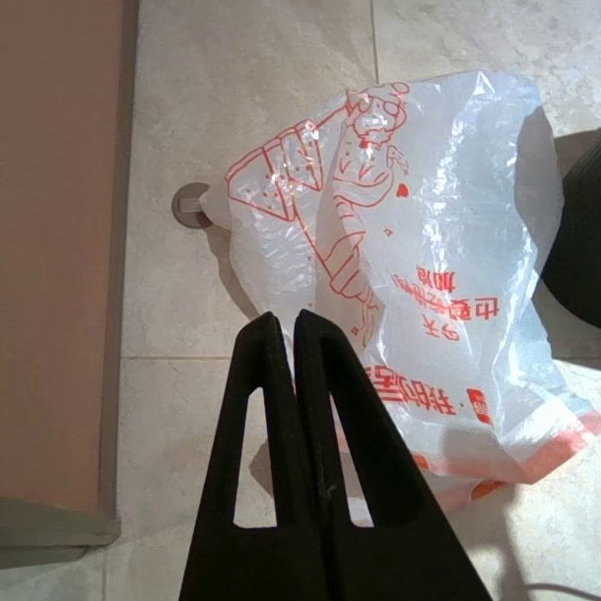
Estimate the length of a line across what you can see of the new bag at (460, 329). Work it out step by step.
Real span: about 40.6 cm
Edges: (327, 105), (547, 474)
Span in the image = sqrt((547 - 327)^2 + (474 - 105)^2) = 430 px
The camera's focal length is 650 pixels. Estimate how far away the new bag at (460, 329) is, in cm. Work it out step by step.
Depth = focal length * real span / span in the image = 650 * 40.6 / 430 = 61.4 cm
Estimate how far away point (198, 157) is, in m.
0.782
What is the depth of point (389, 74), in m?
0.837
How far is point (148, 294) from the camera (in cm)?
71.9
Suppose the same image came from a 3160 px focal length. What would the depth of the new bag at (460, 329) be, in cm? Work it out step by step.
Depth = focal length * real span / span in the image = 3160 * 40.6 / 430 = 298.4 cm
